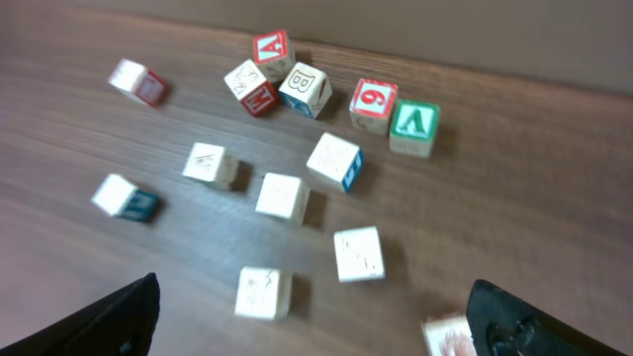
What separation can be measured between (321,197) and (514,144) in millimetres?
153

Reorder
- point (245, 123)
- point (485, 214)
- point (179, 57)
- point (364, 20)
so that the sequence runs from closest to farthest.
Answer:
1. point (485, 214)
2. point (364, 20)
3. point (245, 123)
4. point (179, 57)

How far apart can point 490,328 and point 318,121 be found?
22.4 cm

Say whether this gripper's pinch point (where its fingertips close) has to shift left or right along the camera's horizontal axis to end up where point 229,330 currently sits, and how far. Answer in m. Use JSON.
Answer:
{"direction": "left", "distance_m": 0.064}

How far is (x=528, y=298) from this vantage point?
0.210 metres

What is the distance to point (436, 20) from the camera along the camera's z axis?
0.242 meters

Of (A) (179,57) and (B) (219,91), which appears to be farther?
(A) (179,57)

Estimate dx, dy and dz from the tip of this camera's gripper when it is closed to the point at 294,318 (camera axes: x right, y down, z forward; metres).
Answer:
(-0.014, 0.070, 0.142)

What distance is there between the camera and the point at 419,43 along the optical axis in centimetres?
26.8

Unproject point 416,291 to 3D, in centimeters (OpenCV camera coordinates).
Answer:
(7.3, 8.0, 22.6)

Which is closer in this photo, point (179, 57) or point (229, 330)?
point (229, 330)

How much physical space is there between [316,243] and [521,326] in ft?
0.611

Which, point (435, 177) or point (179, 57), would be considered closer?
point (435, 177)

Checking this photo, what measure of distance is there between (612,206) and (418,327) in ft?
0.510

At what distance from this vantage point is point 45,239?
308 millimetres

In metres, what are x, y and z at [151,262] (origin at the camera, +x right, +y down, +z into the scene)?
(-0.140, 0.074, 0.276)

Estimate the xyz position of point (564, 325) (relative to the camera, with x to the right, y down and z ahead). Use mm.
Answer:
(52, 31, 66)

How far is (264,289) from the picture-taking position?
21.8 cm

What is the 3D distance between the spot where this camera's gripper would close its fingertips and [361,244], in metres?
0.124

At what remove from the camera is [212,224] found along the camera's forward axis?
0.275m

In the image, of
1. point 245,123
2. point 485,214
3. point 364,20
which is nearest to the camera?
point 485,214

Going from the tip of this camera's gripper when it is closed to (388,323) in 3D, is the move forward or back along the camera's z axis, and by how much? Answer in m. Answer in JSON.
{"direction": "forward", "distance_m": 0.128}

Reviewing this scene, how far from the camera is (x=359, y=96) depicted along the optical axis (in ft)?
0.815

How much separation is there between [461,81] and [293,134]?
0.149 m

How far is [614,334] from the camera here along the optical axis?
0.195m

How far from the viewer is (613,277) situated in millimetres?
204
